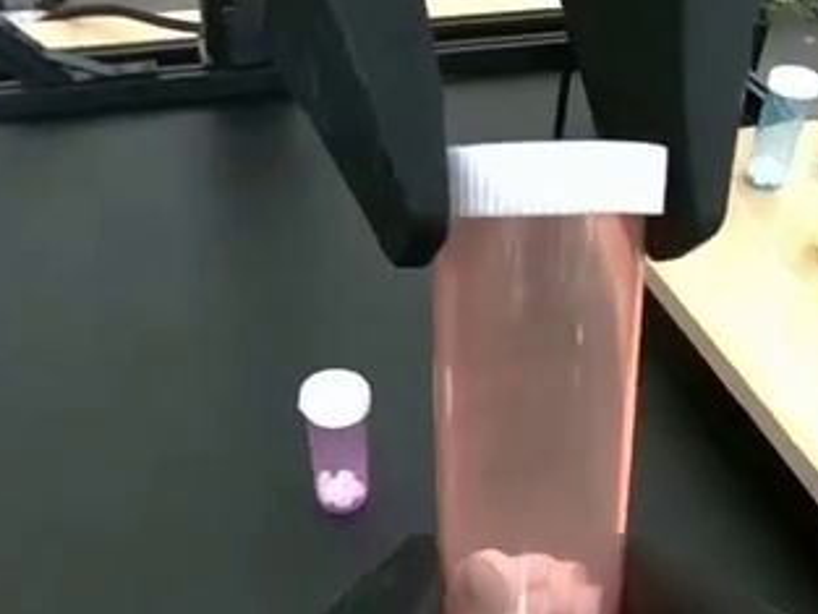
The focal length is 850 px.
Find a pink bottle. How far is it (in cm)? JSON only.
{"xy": [552, 199], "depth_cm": 8.2}
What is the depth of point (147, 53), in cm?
64.5
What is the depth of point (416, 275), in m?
0.482
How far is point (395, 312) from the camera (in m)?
0.459
